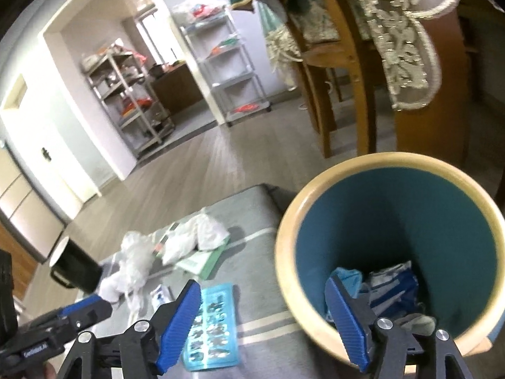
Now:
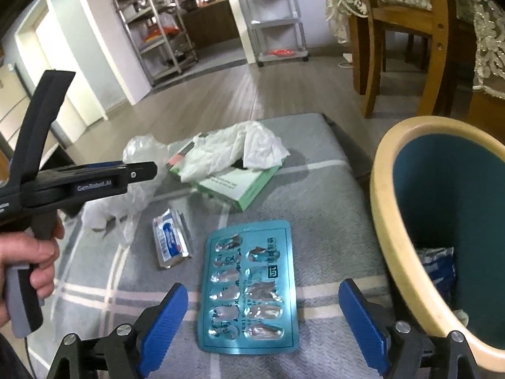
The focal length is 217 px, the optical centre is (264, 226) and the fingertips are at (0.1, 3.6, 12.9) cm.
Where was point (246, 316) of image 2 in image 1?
[209, 346]
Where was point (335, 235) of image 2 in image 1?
[261, 287]
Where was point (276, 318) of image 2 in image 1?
[225, 345]
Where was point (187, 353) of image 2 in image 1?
[179, 374]
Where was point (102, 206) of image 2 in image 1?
[114, 285]
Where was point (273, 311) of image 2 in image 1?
[224, 341]
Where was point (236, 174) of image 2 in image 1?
[196, 255]
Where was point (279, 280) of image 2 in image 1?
[226, 322]
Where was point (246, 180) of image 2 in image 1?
[202, 259]
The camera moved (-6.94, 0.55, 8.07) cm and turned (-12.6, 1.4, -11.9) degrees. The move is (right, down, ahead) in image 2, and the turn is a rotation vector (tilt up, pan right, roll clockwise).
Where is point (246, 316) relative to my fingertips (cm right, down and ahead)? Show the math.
In image 1: (209, 346)
Lens distortion: too large to triangulate
Depth ~ 12.9 cm
Right of the camera ~ -1.1 cm
Down from the camera ~ 5.7 cm
Offset = (right, down, depth) - fingertips = (-1.1, 5.7, 12.9) - (0.1, 3.6, 12.9) = (-1.2, 2.1, 0.0) cm
Between the fingers? no
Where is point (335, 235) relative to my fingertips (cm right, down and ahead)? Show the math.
In image 1: (261, 287)
Lens distortion: small
Corrected for the turn = (261, 287) rotated by (12.6, -1.4, 11.9) degrees = (249, 236)
Parallax in x = 249 - 335 = -86 px
Pixels from centre = 249 - 264 = -15 px
Depth = (focal length * move right - pixels from centre * move ahead) / parallax = (217 * (-6.94) - (-15) * 8.07) / (-86) = (-1505.98 - (-121.05)) / (-86) = -1384.93 / (-86) = 16.1 cm
Right of the camera ~ 5.5 cm
Down from the camera ~ 0.7 cm
Offset = (right, down, depth) - fingertips = (5.5, 0.7, 16.1) - (0.1, 3.6, 12.9) = (5.4, -2.9, 3.2) cm
Between the fingers? no
